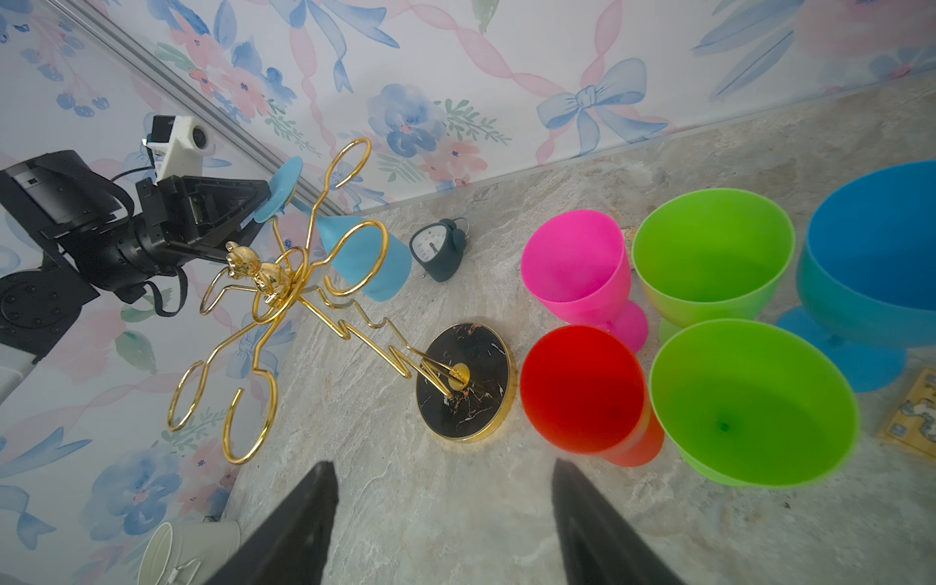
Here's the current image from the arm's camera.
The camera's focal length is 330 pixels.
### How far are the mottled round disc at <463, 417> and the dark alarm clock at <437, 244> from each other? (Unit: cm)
26.1 cm

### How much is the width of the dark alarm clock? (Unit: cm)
8.5 cm

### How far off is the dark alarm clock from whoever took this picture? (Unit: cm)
55.1 cm

